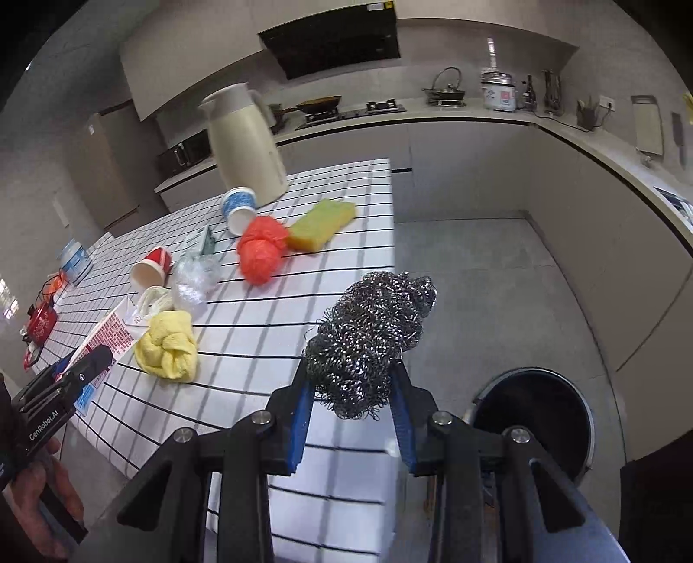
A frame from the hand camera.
<question>Assess if the point at column 261, row 166 is at a larger distance from the camera than the point at column 137, row 209.</question>
<answer>No</answer>
<question>Estimate the camera's range to the point at column 179, row 173. (Unit: metres)</question>
<answer>1.77</answer>
<question>Estimate how far from the lens the point at column 374, row 143 is. (Unit: metres)</question>
<answer>1.44</answer>
<question>Depth reading at the point at column 287, row 422, in metres?</question>
<answer>0.07</answer>
<question>the depth at the point at column 519, row 232, in metres?</question>
<answer>1.56</answer>
<question>Please give distance of the point at column 261, row 166 from the point at column 374, row 143. (Unit: metres)</question>
<answer>1.26</answer>
<question>What's the z-distance of the point at column 435, row 117 from the camera, in metres?</question>
<answer>1.26</answer>
